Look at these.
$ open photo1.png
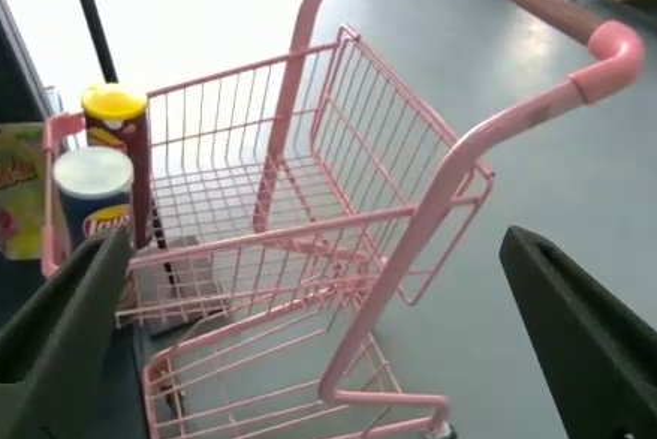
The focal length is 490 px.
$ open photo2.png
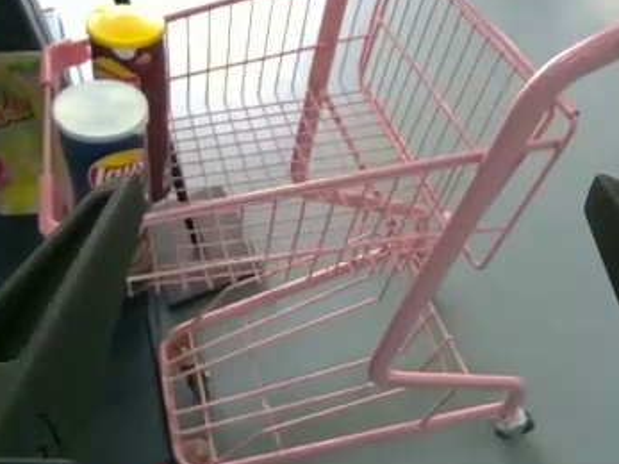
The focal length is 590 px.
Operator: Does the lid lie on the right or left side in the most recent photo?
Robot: left
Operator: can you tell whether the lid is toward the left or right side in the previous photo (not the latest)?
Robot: left
